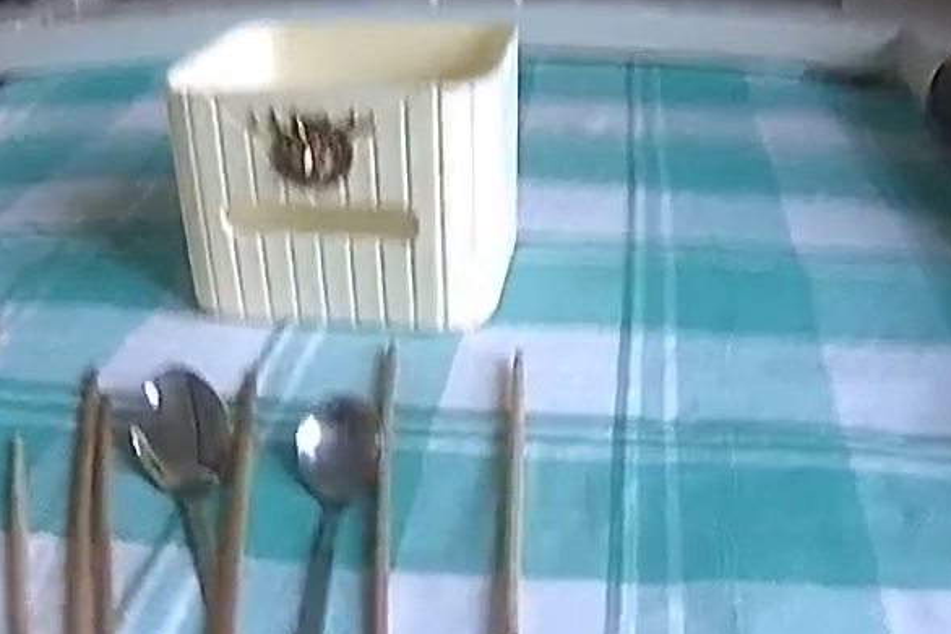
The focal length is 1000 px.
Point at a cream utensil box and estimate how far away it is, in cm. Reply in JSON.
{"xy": [341, 158], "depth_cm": 44.3}
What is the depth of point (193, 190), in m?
0.464
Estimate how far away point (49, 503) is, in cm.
38.6
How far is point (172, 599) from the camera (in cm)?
34.5
